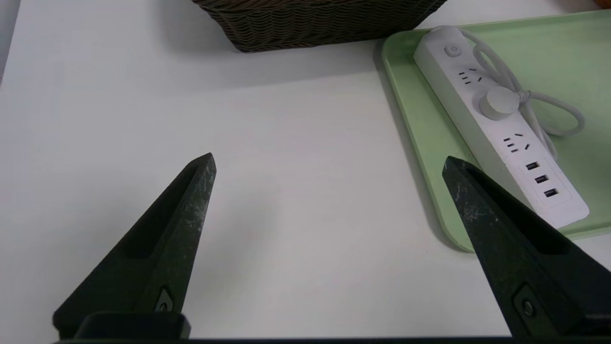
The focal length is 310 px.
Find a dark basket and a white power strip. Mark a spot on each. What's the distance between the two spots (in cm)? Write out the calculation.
Dark basket: pixel (264, 24), depth ≈ 31.1 cm
White power strip: pixel (514, 158), depth ≈ 28.5 cm
Difference across the image ≈ 27.4 cm
Depth difference = 31.1 - 28.5 = 2.6 cm
Distance = √(difference across the image² + depth difference²) = √(27.4² + 2.6²) = 27.5 cm
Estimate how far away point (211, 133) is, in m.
0.320
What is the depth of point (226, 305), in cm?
25.7
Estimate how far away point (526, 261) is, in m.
0.078
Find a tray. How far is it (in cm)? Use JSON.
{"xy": [552, 48], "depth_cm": 38.4}
